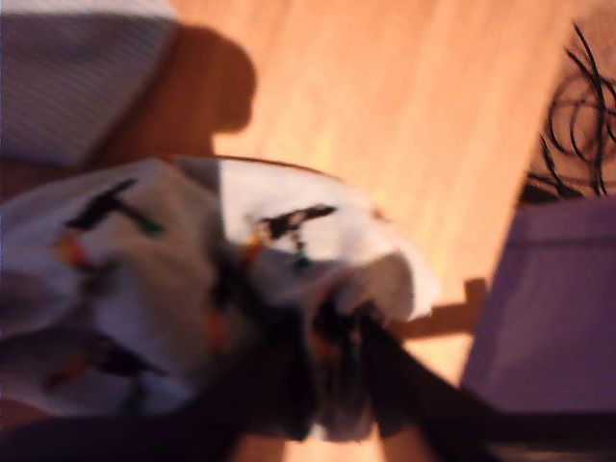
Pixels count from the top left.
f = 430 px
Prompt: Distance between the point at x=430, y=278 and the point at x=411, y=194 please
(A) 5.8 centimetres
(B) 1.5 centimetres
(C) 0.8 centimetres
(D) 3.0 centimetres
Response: D

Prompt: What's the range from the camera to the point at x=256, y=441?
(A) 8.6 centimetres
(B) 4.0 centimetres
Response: A

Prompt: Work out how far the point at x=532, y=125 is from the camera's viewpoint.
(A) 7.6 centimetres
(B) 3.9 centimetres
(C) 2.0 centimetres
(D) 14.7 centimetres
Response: D

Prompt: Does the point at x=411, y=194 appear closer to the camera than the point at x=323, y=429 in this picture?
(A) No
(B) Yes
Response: A

